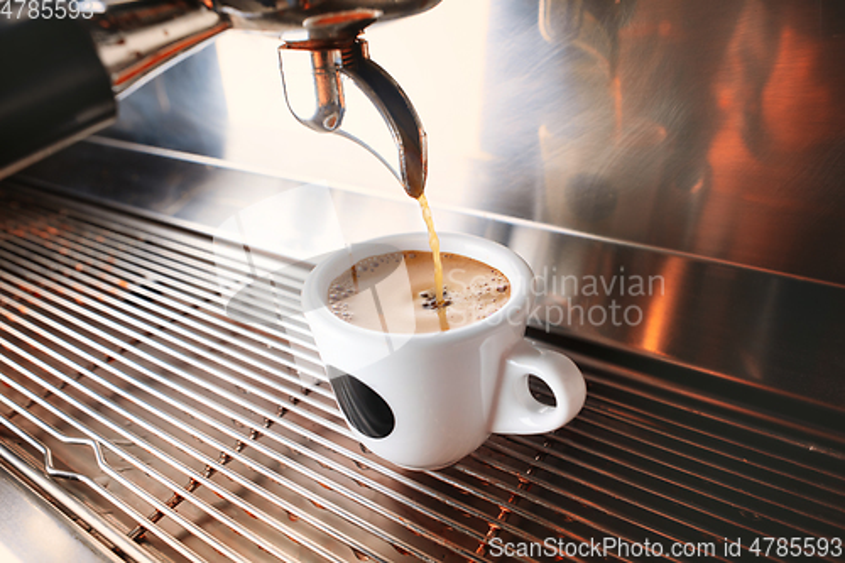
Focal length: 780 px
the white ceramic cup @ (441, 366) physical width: 8.2 cm
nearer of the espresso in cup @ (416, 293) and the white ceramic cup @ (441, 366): the white ceramic cup
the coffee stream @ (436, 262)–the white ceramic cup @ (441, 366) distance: 4.3 cm
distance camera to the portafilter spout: 23.8 cm
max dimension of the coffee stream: 4.5 cm
